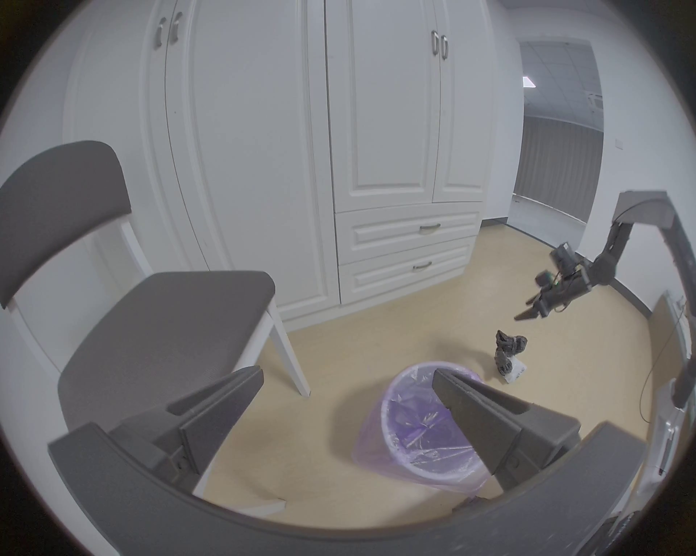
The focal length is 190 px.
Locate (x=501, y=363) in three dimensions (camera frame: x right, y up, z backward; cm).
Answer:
(51.1, -28.2, -47.7)

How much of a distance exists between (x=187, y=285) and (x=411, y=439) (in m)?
0.539

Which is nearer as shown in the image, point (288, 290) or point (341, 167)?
point (341, 167)

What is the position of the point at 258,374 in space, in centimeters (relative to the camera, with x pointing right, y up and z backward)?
(-4.8, -5.1, -8.8)

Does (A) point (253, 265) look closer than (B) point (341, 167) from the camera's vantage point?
No

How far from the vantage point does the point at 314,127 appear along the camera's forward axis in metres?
0.393

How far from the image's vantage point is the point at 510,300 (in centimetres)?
81.9

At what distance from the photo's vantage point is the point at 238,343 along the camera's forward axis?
0.631ft

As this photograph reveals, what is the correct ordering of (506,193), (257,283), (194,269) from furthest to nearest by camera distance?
(506,193), (194,269), (257,283)

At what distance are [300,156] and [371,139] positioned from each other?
0.209 metres

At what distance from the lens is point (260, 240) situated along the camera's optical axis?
0.499m

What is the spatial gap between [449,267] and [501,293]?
0.361 m

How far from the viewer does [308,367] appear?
612 mm

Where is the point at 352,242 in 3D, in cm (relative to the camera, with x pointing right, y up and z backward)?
(1.8, 12.2, -62.0)

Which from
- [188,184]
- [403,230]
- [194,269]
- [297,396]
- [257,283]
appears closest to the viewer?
[257,283]

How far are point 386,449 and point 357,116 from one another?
0.738 metres

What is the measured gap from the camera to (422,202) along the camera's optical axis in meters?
0.643

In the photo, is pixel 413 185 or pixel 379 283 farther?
pixel 379 283

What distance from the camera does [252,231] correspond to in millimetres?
476

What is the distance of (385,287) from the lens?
80.3cm

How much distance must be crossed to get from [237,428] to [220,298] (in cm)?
49.1

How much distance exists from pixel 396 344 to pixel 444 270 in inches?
19.52

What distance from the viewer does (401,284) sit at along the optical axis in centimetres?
83.3
